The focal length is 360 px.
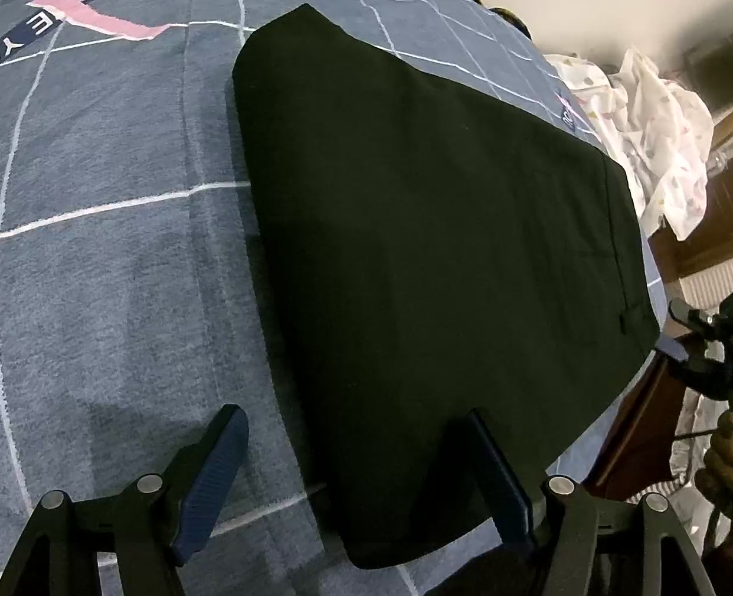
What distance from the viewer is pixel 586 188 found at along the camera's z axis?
212 millimetres

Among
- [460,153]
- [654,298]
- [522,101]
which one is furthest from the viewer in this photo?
[654,298]

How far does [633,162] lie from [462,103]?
0.904 metres

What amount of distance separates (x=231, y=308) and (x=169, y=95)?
0.362 ft

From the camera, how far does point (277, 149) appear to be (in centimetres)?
12.5

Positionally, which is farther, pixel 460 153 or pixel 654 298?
pixel 654 298

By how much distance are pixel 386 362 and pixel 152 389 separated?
0.254ft

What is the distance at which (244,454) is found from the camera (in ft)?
0.349

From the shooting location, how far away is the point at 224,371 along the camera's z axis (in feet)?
0.378

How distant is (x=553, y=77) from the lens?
46.9 cm

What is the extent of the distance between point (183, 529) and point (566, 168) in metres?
0.265

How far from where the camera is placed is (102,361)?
0.311ft

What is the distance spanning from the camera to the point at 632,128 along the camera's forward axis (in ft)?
2.364

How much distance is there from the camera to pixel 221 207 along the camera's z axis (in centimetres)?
13.3

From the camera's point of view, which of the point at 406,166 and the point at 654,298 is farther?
the point at 654,298

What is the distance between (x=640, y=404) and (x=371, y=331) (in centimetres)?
174.9

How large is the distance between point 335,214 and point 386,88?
0.077 metres

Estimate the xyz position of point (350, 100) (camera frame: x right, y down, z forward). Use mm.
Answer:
(-6, -85, 139)

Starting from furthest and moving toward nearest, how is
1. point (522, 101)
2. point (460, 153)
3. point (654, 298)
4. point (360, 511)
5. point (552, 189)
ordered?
1. point (654, 298)
2. point (522, 101)
3. point (552, 189)
4. point (460, 153)
5. point (360, 511)

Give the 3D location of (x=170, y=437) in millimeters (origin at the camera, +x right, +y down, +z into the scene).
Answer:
(-63, 45, 99)

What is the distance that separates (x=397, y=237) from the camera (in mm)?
129

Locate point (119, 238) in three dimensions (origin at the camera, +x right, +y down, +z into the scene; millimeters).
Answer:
(-89, -23, 109)

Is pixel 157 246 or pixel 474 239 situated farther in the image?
pixel 474 239
